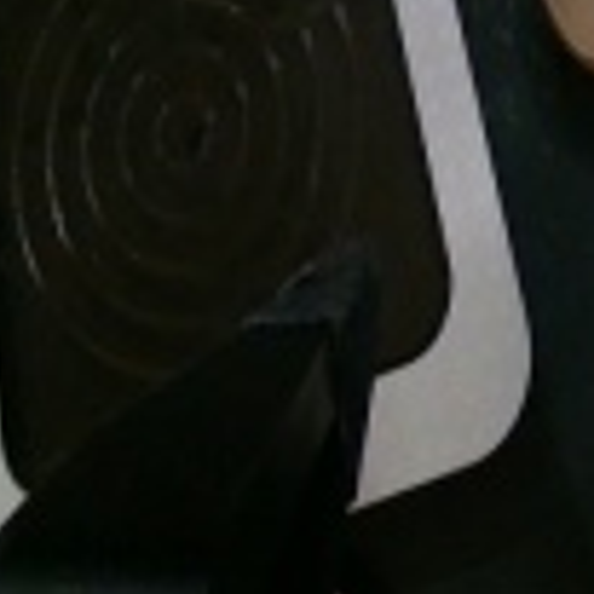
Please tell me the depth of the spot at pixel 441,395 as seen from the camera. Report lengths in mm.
In this image, the depth of the spot at pixel 441,395 is roughly 205 millimeters.
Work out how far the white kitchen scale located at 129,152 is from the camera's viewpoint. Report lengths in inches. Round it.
From where the picture was taken, the white kitchen scale located at 129,152 is about 9 inches away.
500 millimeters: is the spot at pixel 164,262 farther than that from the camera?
no
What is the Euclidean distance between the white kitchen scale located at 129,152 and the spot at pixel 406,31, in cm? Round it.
The white kitchen scale located at 129,152 and the spot at pixel 406,31 are 7 centimeters apart.
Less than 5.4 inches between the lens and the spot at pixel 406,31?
no
